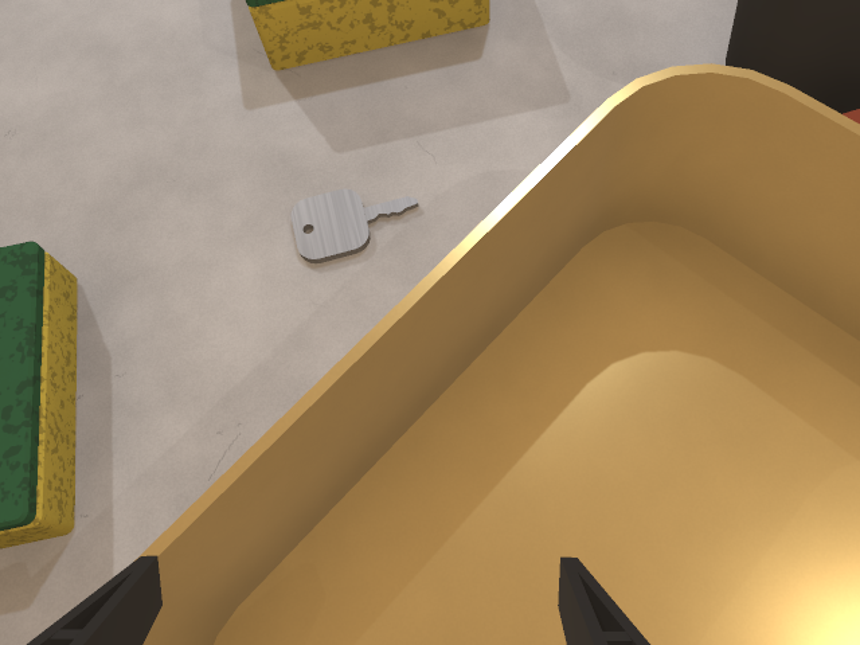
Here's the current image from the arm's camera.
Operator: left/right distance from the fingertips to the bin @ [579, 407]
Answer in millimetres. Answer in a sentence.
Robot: I need to move sideways to line up with the bin @ [579, 407], and the move is 59 millimetres to the right.
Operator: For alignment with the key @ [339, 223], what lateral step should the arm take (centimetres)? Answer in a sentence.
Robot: The sideways correction needed to align the end effector with the key @ [339, 223] is 2.2 centimetres to the left.
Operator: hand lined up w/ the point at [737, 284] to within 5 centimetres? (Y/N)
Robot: N.
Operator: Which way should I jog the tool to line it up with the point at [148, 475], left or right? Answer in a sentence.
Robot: With the gripper as reference, the point at [148, 475] sits to the left.
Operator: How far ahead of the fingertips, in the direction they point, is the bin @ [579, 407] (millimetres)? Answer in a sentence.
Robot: In the pointing direction, the distance still to close between the jaws and the bin @ [579, 407] is 104 millimetres.
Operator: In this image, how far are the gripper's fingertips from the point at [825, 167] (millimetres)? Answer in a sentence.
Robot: Right now, the point at [825, 167] is 157 millimetres from the gripper tips.
